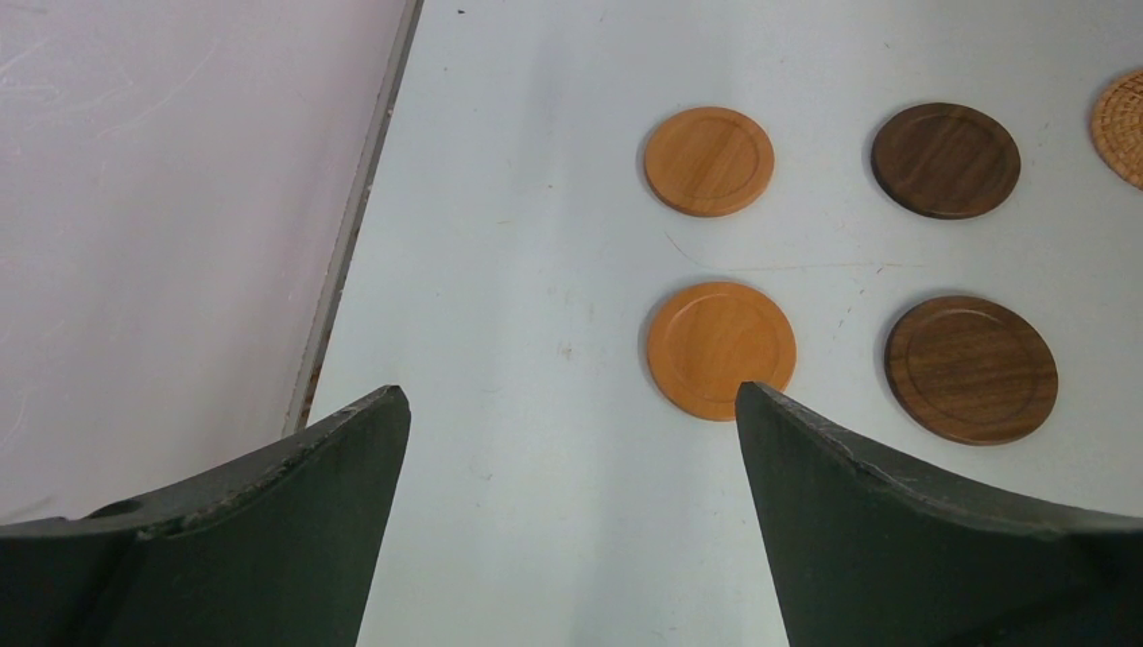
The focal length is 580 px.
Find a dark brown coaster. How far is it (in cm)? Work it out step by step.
Pixel: (946, 154)
Endpoints: (872, 161), (1019, 161)
Size in the image = 1019 - 872 = 147 px
Real size ≈ 9.1 cm
Distance = focal length × real size / size in the image = 580 × 9.1 / 147 = 35.9 cm
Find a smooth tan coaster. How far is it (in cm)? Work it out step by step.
Pixel: (720, 340)
Endpoints: (657, 385), (781, 310)
Size in the image = √((781 - 657)² + (385 - 310)²) = 145 px
Real size ≈ 9.0 cm
Distance = focal length × real size / size in the image = 580 × 9.0 / 145 = 36.0 cm
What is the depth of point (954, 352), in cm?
33.9
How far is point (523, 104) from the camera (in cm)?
45.5
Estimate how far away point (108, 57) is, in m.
0.292
